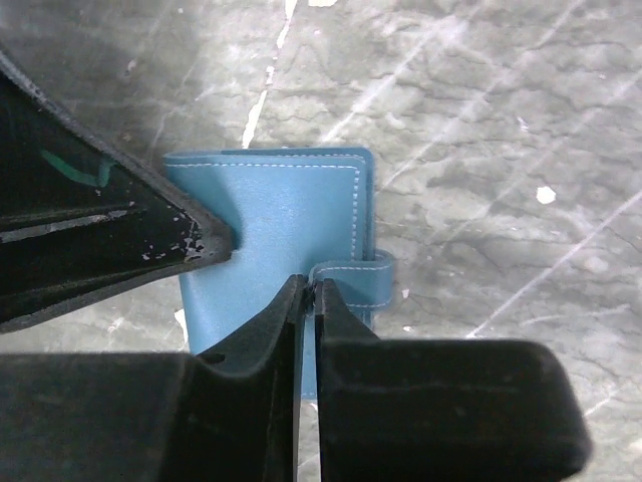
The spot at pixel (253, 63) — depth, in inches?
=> 5.6 inches
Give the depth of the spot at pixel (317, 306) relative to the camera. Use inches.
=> 4.5 inches
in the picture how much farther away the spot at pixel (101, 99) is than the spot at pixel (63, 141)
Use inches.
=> 1.7 inches
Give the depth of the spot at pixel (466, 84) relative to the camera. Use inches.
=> 5.6 inches
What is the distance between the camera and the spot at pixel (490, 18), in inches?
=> 5.4 inches
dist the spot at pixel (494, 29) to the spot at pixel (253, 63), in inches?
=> 3.4 inches
